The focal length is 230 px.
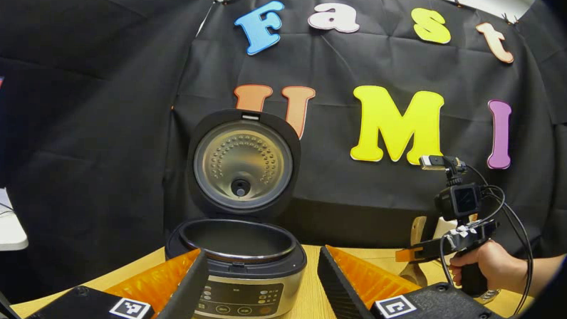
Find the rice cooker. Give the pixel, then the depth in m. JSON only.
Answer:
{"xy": [238, 268], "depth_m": 0.232}

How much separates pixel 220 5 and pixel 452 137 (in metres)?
1.40

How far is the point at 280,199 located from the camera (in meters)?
0.43

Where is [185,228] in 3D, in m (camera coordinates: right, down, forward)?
(-0.150, 0.123, 0.310)

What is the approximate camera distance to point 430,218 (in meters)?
0.63

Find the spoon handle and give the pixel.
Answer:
(418, 231)

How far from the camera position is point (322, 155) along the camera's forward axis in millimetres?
737

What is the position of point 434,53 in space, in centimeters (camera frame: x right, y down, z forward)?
(60.4, -46.3, 64.3)

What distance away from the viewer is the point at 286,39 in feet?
2.79

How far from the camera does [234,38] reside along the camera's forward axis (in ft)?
3.06

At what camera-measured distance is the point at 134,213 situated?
0.71 meters

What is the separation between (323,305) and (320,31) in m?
1.04

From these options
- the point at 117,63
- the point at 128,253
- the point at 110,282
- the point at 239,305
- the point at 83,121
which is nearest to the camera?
the point at 239,305

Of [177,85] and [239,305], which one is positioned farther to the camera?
[177,85]

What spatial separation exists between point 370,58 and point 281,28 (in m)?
0.44

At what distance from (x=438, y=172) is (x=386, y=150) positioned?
0.21 metres

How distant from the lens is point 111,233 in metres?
0.63

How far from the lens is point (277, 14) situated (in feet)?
2.90

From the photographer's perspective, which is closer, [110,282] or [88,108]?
[110,282]
